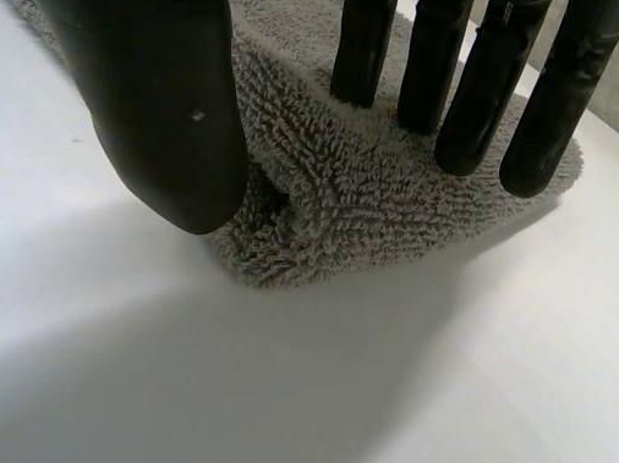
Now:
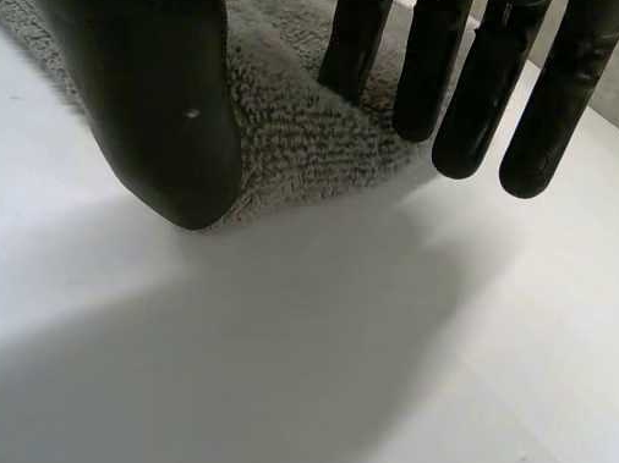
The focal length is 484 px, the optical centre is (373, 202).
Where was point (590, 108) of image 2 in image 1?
[615, 131]
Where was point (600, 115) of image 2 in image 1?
out of view
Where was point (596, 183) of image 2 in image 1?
out of view
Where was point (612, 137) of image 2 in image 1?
out of view
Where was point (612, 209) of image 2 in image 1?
out of view
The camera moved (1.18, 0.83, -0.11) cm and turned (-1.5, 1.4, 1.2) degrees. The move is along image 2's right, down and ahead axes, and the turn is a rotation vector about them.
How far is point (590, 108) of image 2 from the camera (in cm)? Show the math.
Same point in image 1: (615, 131)
Lens distortion: small
Corrected for the turn = (615, 131) rotated by (1.5, -1.4, -1.2) degrees = (600, 114)
Parallax in x = 600 − 590 = 10 px
Pixels from centre = 600 − 373 = 227 px
Depth = (focal length × move right − pixels from centre × move ahead) / parallax = (484 × 1.18 − 227 × (-0.11)) / 10 = (571.12 − (-24.97)) / 10 = 596.09 / 10 = 59.6 cm
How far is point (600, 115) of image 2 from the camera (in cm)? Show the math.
Same point in image 1: out of view, so can't triangulate
Depth ≈ 59.9 cm
